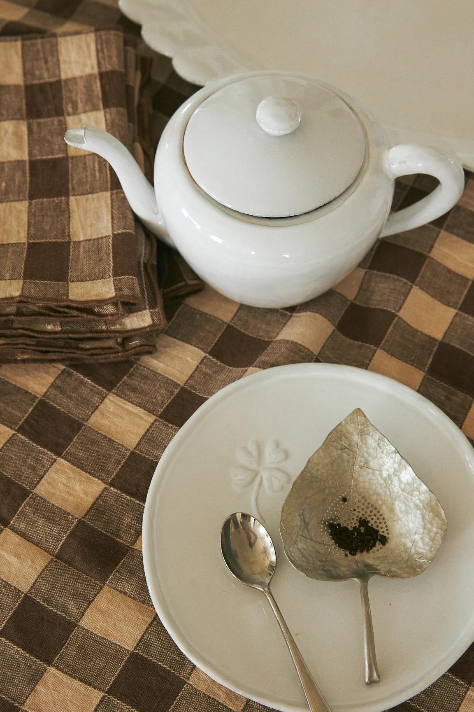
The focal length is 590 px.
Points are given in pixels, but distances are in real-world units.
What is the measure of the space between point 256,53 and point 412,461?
0.51 meters

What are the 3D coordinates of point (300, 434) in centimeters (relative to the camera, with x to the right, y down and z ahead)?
(6, 7, 53)

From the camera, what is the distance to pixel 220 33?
2.32 ft

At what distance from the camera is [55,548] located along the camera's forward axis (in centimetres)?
52

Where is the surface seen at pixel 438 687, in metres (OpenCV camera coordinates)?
(0.16, 0.26, 0.46)

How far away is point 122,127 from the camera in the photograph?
0.66 meters

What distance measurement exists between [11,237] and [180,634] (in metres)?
0.41

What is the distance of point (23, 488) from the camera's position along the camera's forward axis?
54 centimetres

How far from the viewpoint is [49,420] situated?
578 millimetres

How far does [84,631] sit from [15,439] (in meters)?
0.19

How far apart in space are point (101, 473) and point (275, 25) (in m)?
0.56

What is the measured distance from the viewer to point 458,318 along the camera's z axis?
0.63 m

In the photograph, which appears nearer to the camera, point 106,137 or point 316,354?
point 106,137

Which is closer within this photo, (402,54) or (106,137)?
(106,137)

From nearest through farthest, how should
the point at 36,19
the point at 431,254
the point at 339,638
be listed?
1. the point at 339,638
2. the point at 431,254
3. the point at 36,19

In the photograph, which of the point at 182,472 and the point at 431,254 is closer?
the point at 182,472

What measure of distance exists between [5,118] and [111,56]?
14 centimetres

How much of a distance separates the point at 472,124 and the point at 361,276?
0.71 feet

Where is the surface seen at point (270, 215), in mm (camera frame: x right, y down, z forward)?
(27, -113, 476)

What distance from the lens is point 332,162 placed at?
18.8 inches

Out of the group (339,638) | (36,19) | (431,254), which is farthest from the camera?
(36,19)

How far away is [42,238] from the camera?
61 centimetres

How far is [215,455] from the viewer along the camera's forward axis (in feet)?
1.70
